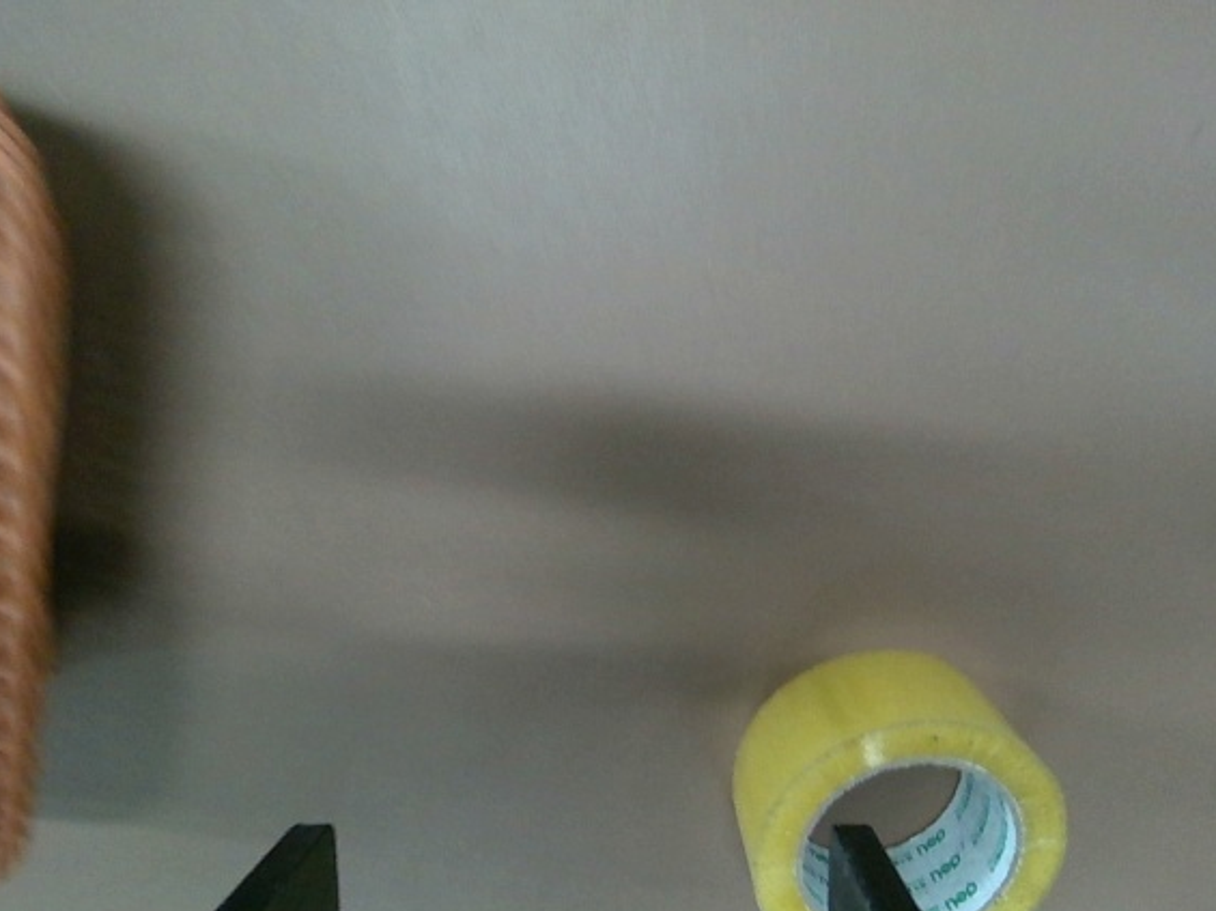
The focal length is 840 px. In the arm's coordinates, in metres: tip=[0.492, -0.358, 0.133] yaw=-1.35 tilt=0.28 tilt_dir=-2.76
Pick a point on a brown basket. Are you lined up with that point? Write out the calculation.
Brown basket: at (1, 248)
Spot straight below the gripper: (588, 563)
Gap right in the picture ≈ -0.132 m
Gap up in the picture ≈ 0.112 m
Picture right, in the arm's axes = (cos(yaw), sin(yaw)) = (cos(-1.35), sin(-1.35)) = (0.219, -0.976)
Picture up, in the arm's axes = (-sin(yaw), cos(yaw)) = (0.976, 0.219)
Move = gap right × picture right + gap up × picture up = -0.132 × (0.219, -0.976) + 0.112 × (0.976, 0.219) = (0.080, 0.153) m
Target = tip + move = (0.492, -0.358) + (0.080, 0.153) = (0.572, -0.205) m
Distance to move = √(0.080² + 0.153²) = 0.173 m
Lined up (within 0.02 m)? 0.173 ≥ 0.02, so no
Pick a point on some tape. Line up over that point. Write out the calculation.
Tape: at (861, 716)
Spot straight below the gripper: (588, 563)
Gap right in the picture ≈ 0.089 m
Gap up in the picture ≈ -0.042 m
Picture right, in the arm's axes = (cos(yaw), sin(yaw)) = (cos(-1.35), sin(-1.35)) = (0.219, -0.976)
Picture up, in the arm's axes = (-sin(yaw), cos(yaw)) = (0.976, 0.219)
Move = gap right × picture right + gap up × picture up = 0.089 × (0.219, -0.976) + (-0.042) × (0.976, 0.219) = (-0.022, -0.096) m
Target = tip + move = (0.492, -0.358) + (-0.022, -0.096) = (0.470, -0.454) m
Distance to move = √((-0.022)² + (-0.096)²) = 0.098 m
Lined up to begin with (within 0.02 m)? 0.098 ≥ 0.02, so no
